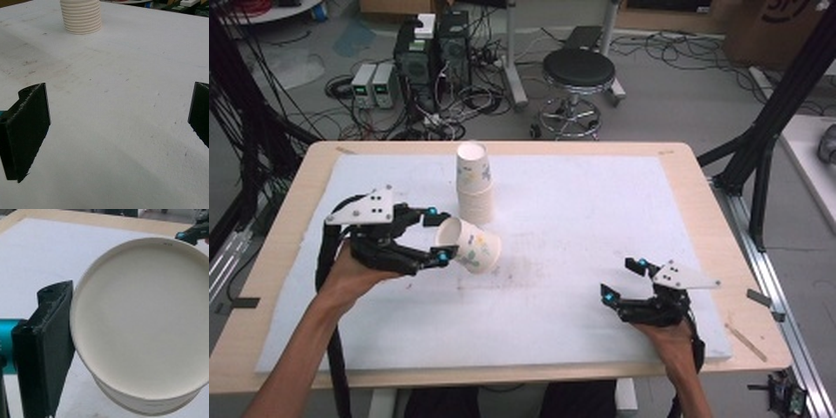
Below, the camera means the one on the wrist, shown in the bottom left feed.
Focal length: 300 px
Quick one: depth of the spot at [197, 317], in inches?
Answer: 3 inches.
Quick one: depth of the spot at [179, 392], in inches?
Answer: 3 inches.
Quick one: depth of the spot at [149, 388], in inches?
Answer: 3 inches.
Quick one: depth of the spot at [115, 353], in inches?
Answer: 3 inches.
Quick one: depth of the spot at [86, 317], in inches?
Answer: 4 inches.
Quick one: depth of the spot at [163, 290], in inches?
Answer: 4 inches.
